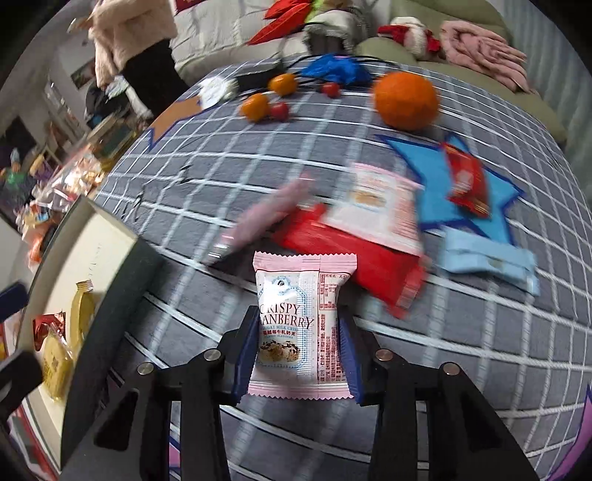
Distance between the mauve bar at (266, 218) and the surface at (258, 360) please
8cm.
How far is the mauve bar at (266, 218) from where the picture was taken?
13cm.
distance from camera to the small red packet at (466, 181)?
13cm.
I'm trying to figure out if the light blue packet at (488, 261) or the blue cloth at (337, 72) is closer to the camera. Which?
The light blue packet.
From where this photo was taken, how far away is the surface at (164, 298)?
14cm.
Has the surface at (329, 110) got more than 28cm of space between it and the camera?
No.
